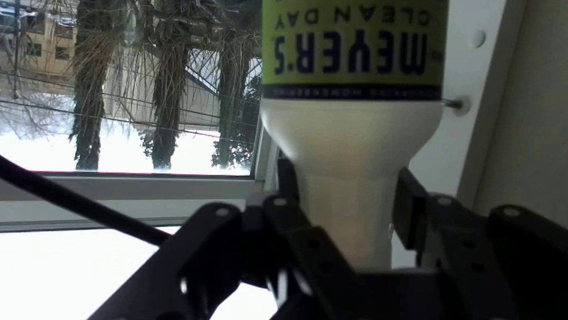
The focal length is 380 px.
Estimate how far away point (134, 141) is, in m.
0.52
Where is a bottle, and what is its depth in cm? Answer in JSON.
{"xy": [355, 4], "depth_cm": 11.2}
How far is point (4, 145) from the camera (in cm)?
46.3
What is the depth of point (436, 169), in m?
0.31
